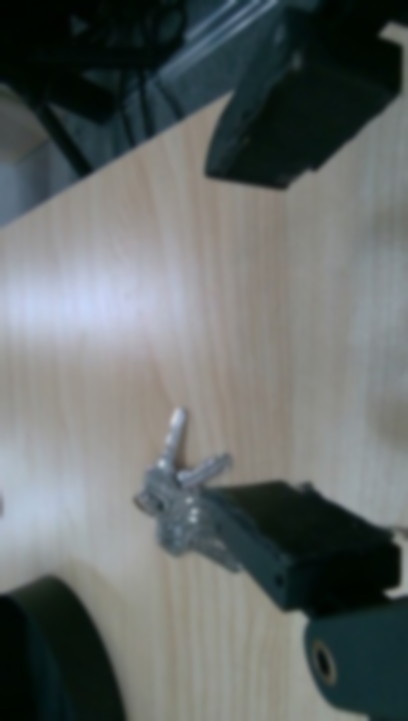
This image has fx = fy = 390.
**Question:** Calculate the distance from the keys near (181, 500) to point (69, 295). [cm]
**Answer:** About 14.9 cm

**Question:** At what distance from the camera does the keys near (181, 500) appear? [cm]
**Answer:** About 17.6 cm

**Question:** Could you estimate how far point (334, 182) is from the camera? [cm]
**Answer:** About 12.1 cm

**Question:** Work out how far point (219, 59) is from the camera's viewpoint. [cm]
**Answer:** About 98.9 cm

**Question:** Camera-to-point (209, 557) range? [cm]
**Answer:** About 16.9 cm

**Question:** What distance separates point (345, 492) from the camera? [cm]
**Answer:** About 12.4 cm

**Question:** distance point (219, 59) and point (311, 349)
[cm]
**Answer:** About 115.2 cm

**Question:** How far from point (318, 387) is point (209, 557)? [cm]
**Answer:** About 9.5 cm

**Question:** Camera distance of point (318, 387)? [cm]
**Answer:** About 12.9 cm

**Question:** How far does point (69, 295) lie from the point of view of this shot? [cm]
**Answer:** About 24.7 cm

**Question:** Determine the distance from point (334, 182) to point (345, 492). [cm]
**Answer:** About 9.9 cm

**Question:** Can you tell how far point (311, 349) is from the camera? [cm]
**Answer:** About 13.0 cm

